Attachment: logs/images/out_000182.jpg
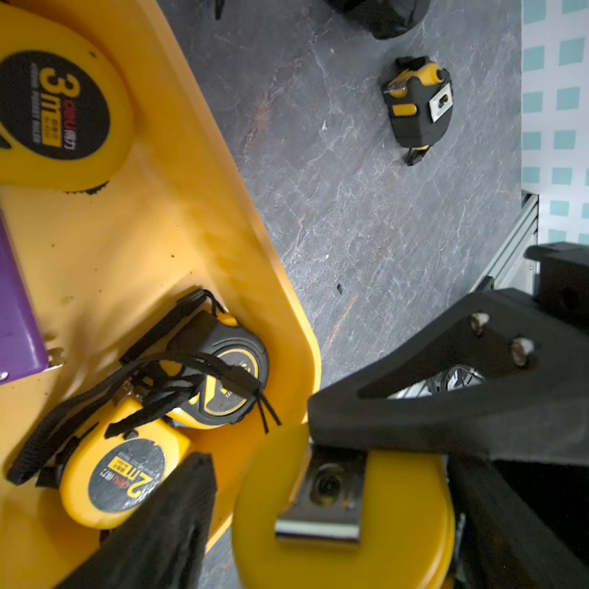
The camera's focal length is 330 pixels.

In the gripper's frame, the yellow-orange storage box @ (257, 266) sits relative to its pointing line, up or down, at 16 millimeters up.
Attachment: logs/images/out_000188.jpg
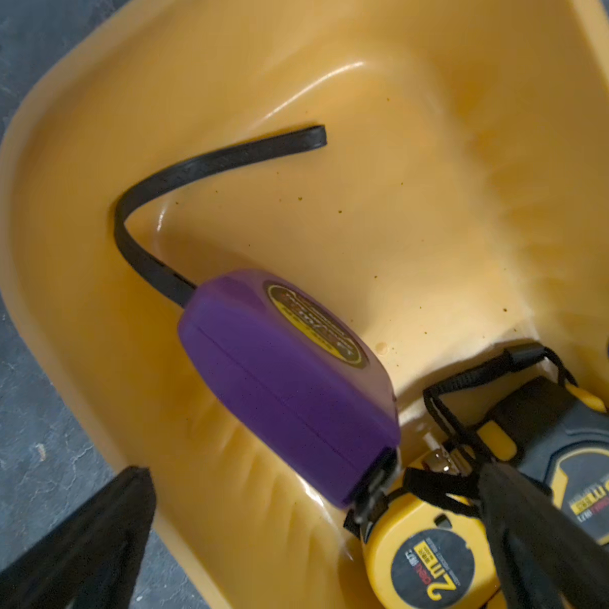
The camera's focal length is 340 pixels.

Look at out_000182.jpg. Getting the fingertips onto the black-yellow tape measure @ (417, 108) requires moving 80 millimeters right, 89 millimeters up and 245 millimeters forward.
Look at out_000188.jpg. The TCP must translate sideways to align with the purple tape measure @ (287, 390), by 5 millimeters left.
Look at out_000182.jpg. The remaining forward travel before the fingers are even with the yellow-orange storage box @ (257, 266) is 105 millimeters.
